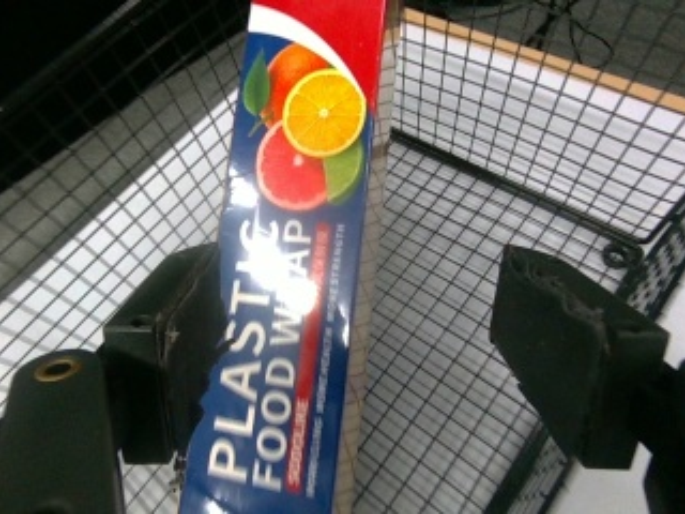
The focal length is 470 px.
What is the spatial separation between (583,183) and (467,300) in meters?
0.11

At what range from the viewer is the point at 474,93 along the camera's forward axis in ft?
1.11

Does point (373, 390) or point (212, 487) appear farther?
point (373, 390)

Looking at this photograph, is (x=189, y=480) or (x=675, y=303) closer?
(x=189, y=480)

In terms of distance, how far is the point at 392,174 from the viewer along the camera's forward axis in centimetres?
31.3

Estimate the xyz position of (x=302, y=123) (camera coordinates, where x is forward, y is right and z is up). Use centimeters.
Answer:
(14.3, -1.2, 4.1)

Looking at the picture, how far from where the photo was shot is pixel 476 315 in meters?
0.26

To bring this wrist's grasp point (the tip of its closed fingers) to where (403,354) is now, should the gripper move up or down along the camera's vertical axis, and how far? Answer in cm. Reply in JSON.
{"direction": "down", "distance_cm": 4.6}

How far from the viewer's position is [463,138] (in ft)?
1.05

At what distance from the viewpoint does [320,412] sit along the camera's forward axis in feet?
0.45

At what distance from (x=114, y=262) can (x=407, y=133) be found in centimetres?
21.8

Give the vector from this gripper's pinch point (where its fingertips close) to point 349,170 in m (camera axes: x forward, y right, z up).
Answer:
(0.026, 0.001, 0.032)

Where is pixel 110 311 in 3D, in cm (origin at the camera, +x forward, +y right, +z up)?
(28.9, -14.9, -3.5)

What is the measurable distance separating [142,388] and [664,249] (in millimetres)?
239

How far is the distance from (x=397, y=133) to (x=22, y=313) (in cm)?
28.1

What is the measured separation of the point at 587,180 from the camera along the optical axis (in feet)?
0.96

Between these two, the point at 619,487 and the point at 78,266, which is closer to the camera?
the point at 619,487

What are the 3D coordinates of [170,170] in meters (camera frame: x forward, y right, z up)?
(0.339, -0.129, 0.065)

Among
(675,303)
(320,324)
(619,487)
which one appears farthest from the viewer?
(675,303)

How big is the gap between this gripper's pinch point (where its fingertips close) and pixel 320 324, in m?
0.03

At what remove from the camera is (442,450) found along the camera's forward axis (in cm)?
23.0

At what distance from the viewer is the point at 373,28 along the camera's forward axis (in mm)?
143

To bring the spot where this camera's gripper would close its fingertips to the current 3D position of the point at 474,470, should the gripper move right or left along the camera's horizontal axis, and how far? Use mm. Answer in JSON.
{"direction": "right", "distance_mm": 61}

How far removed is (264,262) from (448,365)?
0.473 ft

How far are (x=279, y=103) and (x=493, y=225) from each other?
18.0 centimetres

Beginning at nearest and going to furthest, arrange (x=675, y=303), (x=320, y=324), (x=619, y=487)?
(x=320, y=324) < (x=619, y=487) < (x=675, y=303)

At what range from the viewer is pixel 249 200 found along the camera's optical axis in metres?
0.14
